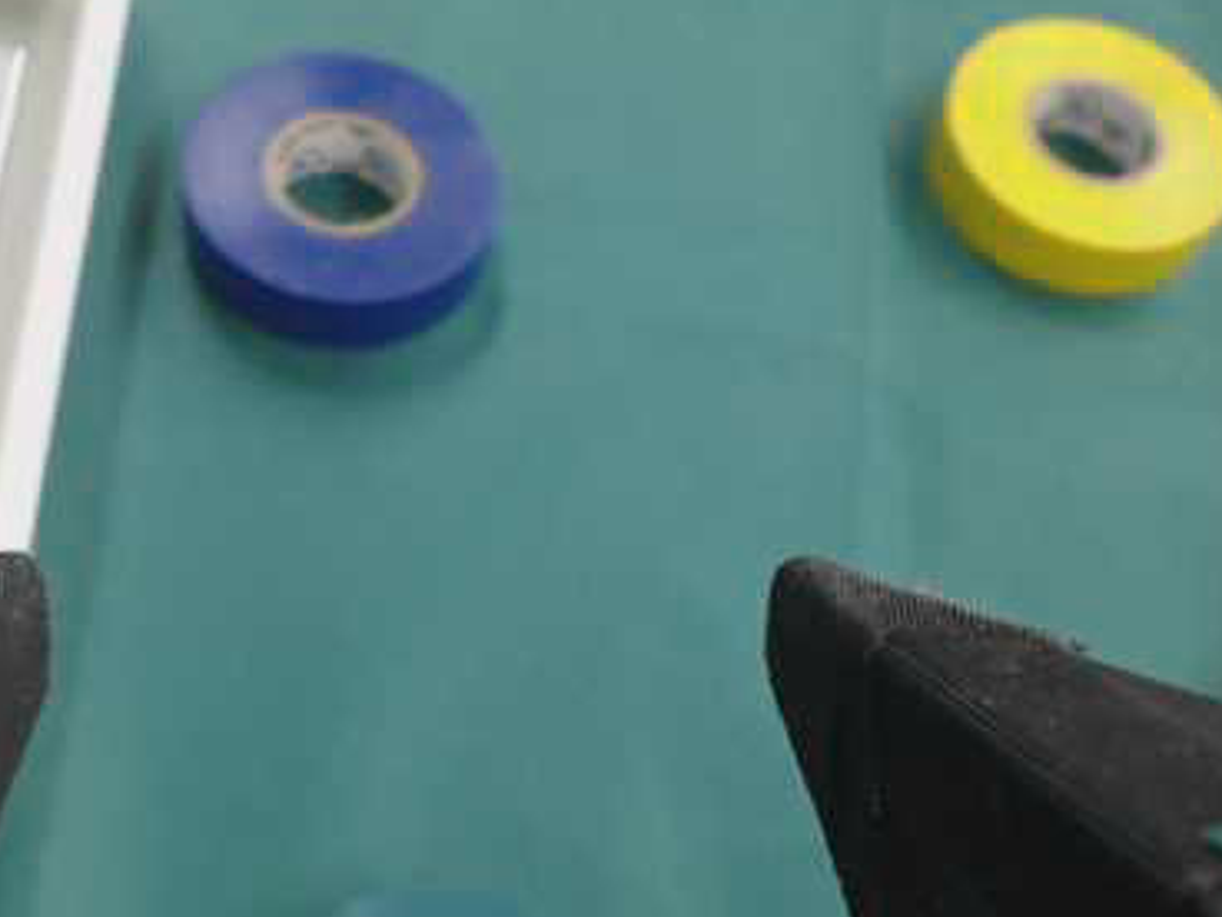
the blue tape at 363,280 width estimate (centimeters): 7.2
